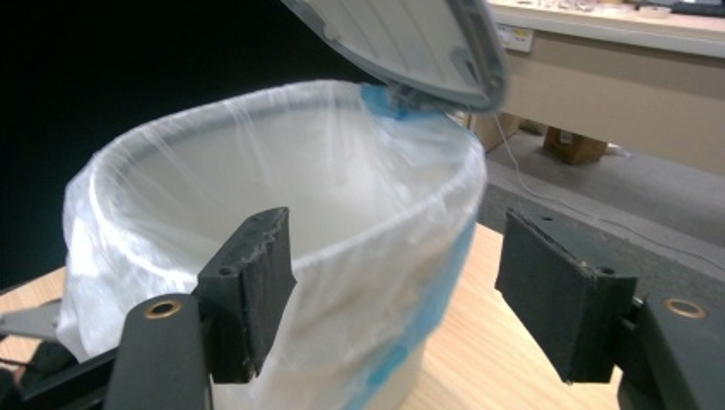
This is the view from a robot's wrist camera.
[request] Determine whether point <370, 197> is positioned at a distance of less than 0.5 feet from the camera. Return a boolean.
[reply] false
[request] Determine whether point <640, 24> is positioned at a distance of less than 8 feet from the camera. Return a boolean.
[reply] true
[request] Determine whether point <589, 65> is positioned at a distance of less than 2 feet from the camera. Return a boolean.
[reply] false
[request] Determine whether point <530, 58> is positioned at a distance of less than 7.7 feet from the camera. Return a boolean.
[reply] true
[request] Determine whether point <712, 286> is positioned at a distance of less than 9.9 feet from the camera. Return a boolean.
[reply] true
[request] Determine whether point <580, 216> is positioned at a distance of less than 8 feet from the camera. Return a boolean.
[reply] true
